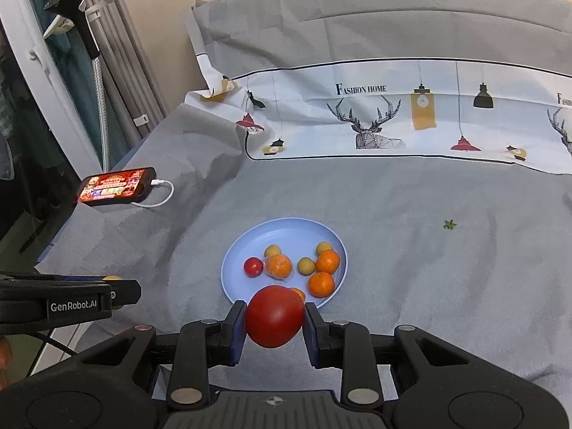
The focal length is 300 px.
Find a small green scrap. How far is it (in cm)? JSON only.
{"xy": [449, 223], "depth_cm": 46.5}
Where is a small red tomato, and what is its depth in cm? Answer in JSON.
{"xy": [253, 267], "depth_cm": 47.0}
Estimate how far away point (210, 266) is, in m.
0.507
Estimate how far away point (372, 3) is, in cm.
51.9
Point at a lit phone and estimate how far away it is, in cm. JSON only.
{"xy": [116, 185], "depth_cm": 45.6}
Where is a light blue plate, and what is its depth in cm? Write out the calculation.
Pixel: (275, 230)
Edges: (223, 257), (347, 265)
Apparent size = √((347 - 223)² + (265 - 257)²) = 124 px
Actual size ≈ 20.1 cm
Depth = focal length × actual size / apparent size = 300 × 20.1 / 124 = 48.6 cm
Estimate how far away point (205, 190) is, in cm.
58.4
